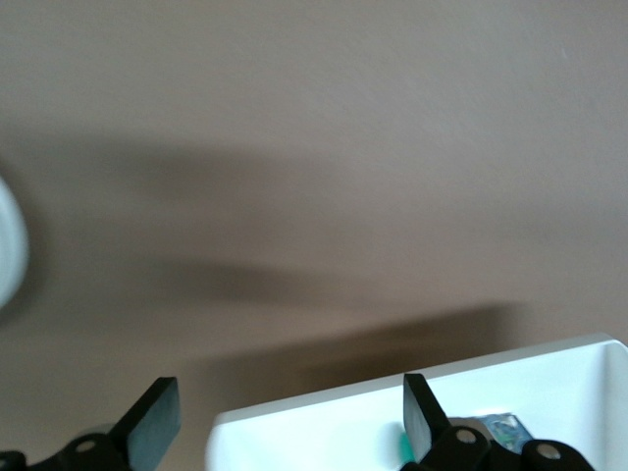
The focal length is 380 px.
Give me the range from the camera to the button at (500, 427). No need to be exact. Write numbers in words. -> twenty-five centimetres
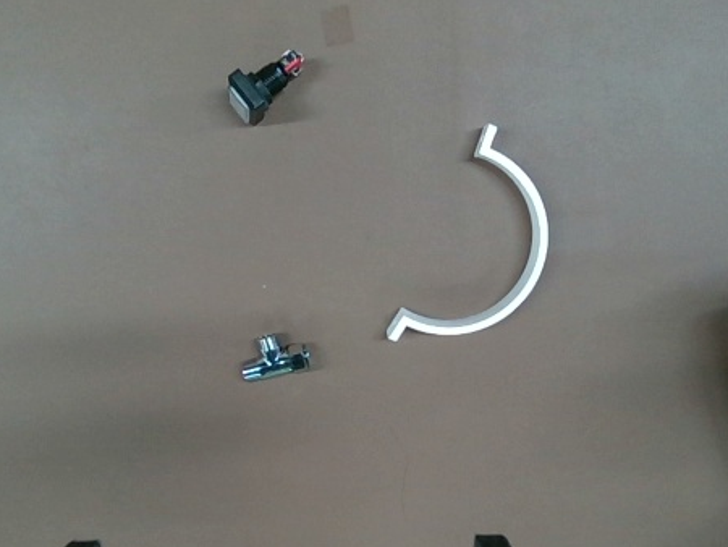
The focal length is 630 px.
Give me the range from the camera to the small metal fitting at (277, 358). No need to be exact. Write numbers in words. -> fifty-four centimetres
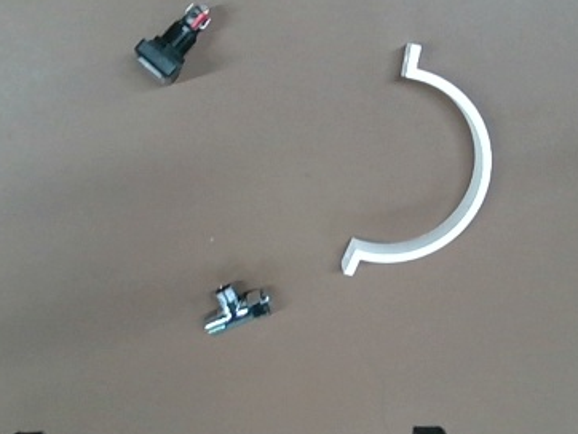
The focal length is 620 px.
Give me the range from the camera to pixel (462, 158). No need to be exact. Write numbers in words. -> fifty-one centimetres
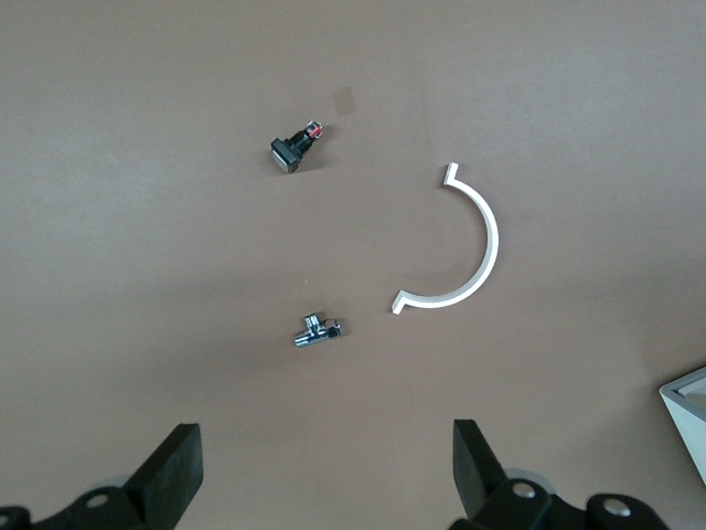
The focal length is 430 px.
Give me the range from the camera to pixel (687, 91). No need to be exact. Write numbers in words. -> forty-nine centimetres
